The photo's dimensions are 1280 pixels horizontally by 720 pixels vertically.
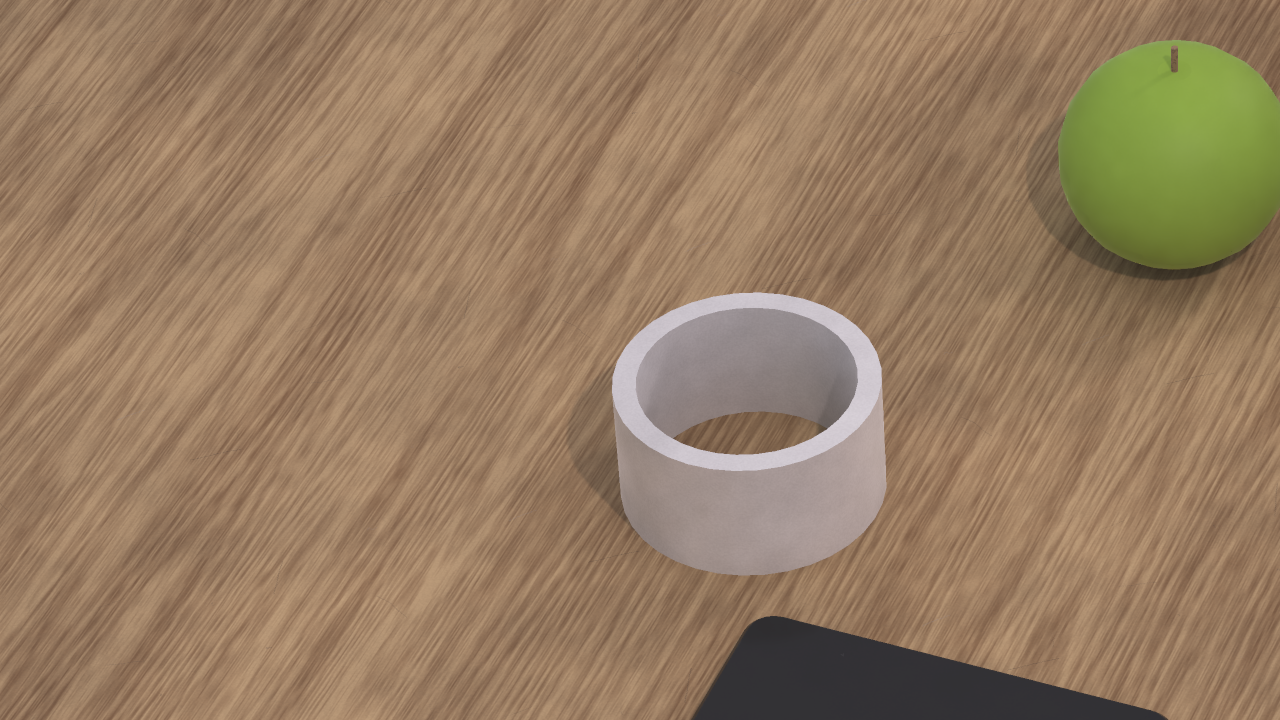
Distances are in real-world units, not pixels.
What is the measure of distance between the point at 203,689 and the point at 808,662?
0.204 meters

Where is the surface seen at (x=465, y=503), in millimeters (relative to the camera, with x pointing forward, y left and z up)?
(2022, 60, -50)

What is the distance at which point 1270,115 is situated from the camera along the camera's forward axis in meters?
2.058

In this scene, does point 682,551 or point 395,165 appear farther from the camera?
point 395,165

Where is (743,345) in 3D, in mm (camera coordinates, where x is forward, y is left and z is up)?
(2028, -36, 5)

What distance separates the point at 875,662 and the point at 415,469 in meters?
0.195

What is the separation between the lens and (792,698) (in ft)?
6.322

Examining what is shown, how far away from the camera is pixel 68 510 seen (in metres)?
2.031

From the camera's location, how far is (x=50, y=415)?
6.792 feet

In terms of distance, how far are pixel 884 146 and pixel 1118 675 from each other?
293 millimetres

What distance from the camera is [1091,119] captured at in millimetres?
2058

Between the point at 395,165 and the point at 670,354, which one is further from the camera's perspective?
the point at 395,165

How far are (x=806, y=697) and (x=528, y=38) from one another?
386 millimetres

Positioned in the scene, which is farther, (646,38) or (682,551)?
(646,38)

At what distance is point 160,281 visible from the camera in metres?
2.122

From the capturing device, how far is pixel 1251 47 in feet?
7.174

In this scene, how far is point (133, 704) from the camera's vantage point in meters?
1.956

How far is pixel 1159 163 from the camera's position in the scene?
6.696 ft

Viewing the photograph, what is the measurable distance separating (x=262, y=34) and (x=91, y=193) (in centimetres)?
10.9

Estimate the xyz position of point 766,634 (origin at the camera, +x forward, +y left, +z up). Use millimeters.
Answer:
(1951, -42, -92)

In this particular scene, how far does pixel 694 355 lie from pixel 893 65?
0.700 feet
